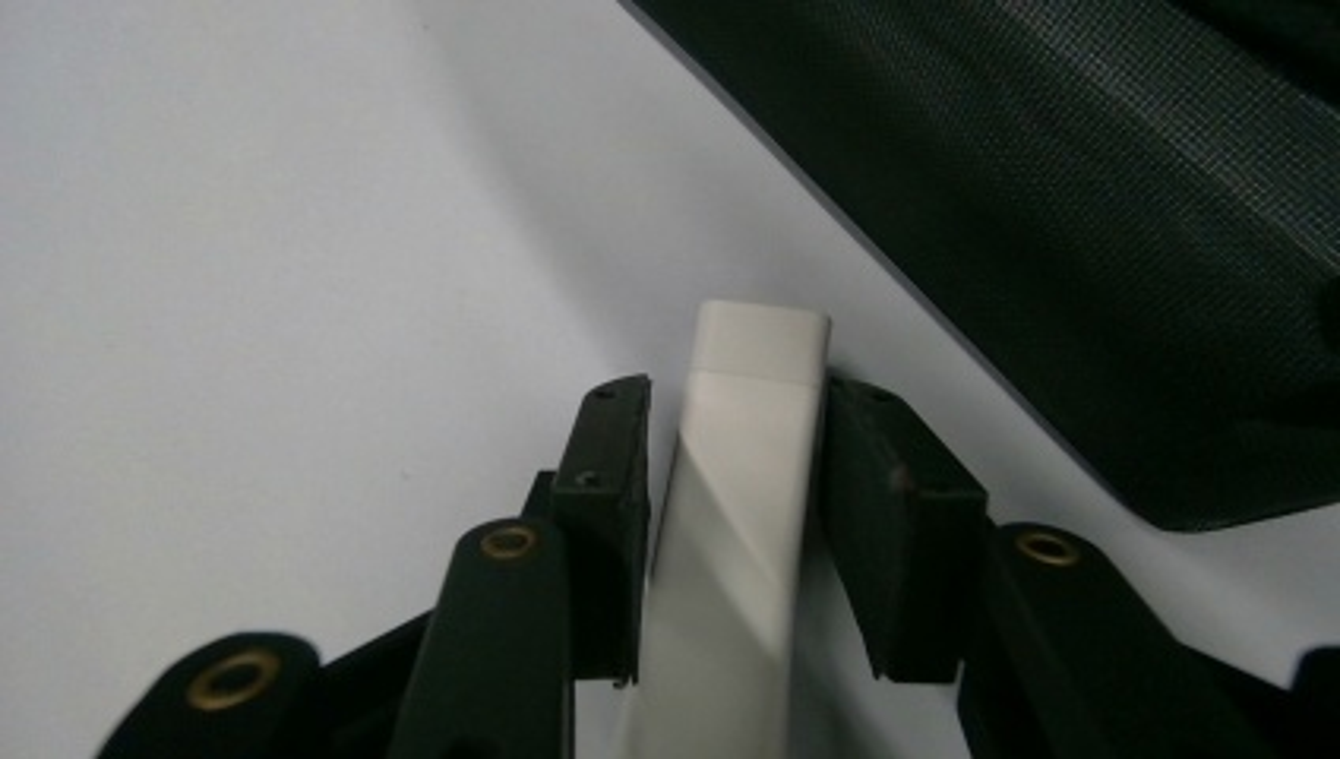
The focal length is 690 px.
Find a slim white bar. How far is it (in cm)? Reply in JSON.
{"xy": [744, 475], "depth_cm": 8.0}
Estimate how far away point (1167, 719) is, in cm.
4.7
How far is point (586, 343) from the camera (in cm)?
12.5
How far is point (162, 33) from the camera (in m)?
0.159
